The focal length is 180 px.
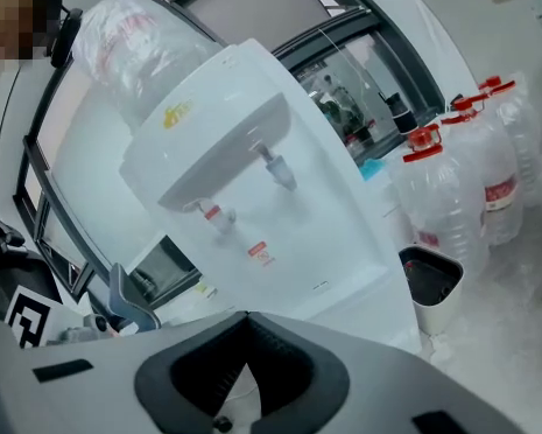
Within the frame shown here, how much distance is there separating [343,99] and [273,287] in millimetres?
1482

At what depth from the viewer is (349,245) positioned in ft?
0.96

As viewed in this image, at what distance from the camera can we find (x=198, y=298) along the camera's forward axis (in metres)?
0.79

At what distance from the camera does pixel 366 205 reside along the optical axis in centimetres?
24.9

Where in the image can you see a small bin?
(429, 278)

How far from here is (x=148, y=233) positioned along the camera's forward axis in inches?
40.60

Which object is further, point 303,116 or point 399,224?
point 399,224

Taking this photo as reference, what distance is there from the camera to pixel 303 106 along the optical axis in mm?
214

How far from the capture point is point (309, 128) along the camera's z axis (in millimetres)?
224

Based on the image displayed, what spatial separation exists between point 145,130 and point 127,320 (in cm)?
200.6

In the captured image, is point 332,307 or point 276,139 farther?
point 332,307

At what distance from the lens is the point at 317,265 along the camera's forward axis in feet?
1.00

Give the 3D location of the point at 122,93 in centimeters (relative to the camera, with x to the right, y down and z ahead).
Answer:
(-27.8, -24.7, 23.4)

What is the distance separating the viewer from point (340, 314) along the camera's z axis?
348mm

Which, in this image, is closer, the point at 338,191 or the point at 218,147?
the point at 218,147

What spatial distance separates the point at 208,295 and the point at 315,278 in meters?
0.62

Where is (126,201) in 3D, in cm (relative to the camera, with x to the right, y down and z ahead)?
(-96.7, -12.1, 96.0)
